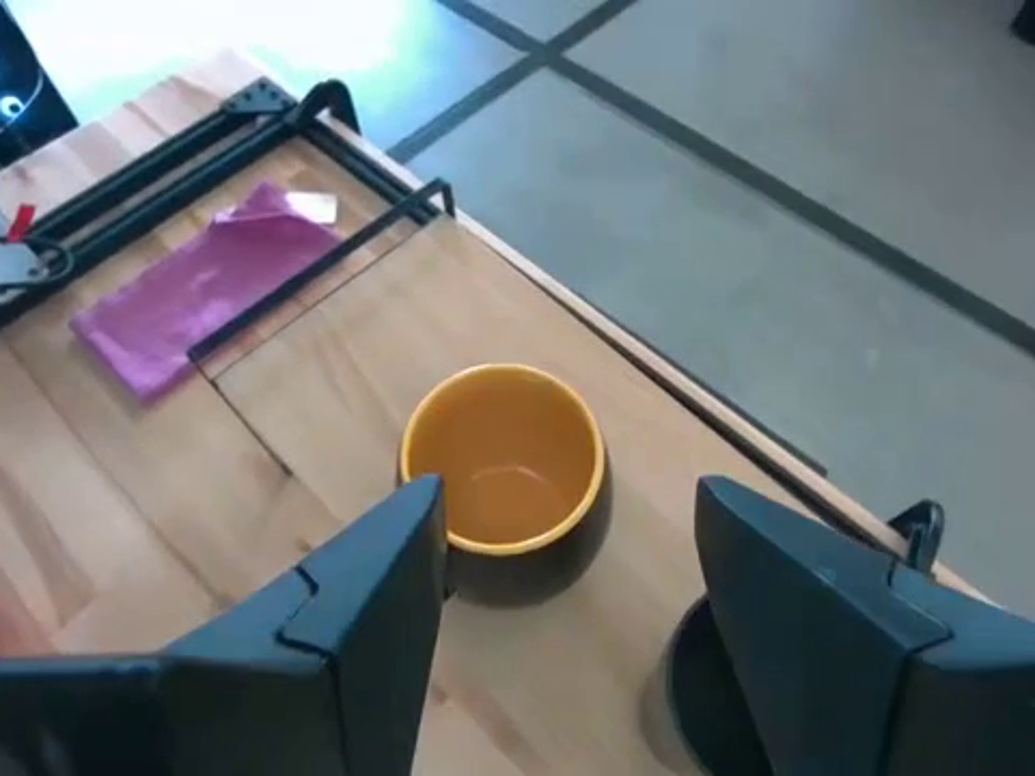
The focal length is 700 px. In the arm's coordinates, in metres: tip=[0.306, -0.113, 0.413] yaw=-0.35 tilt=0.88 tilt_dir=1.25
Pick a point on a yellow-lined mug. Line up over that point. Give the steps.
Yellow-lined mug: at (505, 434)
Going straight down, the gripper lands at: (569, 704)
Error right in the picture ≈ -0.030 m
Error up in the picture ≈ 0.123 m
Picture right, in the arm's axes = (cos(yaw), sin(yaw)) = (cos(-0.35), sin(-0.35)) = (0.939, -0.343)
Picture up, in the arm's axes = (-sin(yaw), cos(yaw)) = (0.343, 0.939)
Move = error right × picture right + error up × picture up = -0.030 × (0.939, -0.343) + 0.123 × (0.343, 0.939) = (0.014, 0.126) m
New position = tip + move = (0.306, -0.113) + (0.014, 0.126) = (0.320, 0.013) m
Distance to move = √(0.014² + 0.126²) = 0.127 m
Lined up already (within 0.02 m)? 0.127 ≥ 0.02, so no
